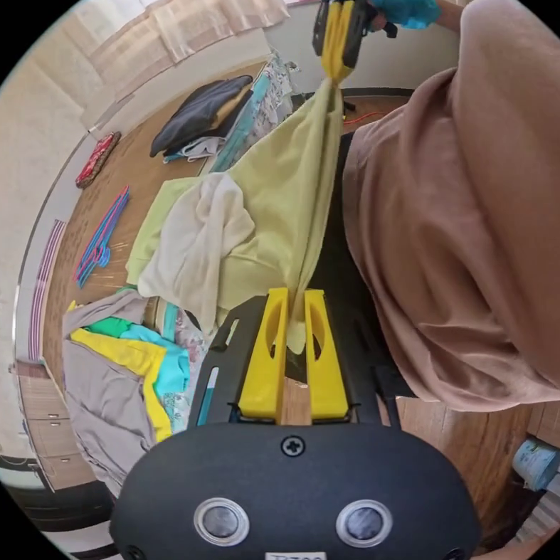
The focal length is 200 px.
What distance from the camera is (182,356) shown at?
378 millimetres

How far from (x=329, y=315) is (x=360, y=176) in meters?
0.17

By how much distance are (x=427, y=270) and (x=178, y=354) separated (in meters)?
0.43

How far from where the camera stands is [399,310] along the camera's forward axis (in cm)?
14.8

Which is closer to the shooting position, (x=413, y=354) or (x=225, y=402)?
(x=225, y=402)

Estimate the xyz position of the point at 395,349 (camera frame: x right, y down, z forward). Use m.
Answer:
(0.100, 0.060, 0.150)

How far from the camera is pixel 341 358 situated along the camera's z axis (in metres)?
0.07

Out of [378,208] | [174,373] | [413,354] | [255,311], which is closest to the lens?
[255,311]

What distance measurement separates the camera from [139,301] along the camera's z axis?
426 millimetres

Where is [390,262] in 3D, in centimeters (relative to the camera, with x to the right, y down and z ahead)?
(9.2, -1.6, 15.2)

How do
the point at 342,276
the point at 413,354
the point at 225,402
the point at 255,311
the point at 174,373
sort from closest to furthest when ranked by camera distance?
the point at 225,402
the point at 255,311
the point at 413,354
the point at 342,276
the point at 174,373

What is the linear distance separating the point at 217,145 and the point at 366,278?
60.5 cm

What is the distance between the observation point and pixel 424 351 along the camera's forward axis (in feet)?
0.43

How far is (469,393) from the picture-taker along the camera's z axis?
111 mm

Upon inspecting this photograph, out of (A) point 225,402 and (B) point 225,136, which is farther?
(B) point 225,136

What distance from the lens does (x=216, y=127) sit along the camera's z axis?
0.50 metres

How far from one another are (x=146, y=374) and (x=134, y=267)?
24.9cm

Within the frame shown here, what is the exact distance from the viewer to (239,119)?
57.8cm

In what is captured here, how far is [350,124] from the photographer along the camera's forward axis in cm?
108.5

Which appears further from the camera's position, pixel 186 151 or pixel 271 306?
pixel 186 151

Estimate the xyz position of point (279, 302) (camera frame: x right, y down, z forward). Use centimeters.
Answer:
(0.0, 1.2, 11.1)
